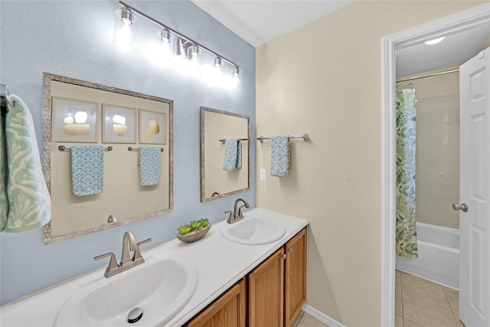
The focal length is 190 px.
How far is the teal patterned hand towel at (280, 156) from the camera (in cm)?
163.8
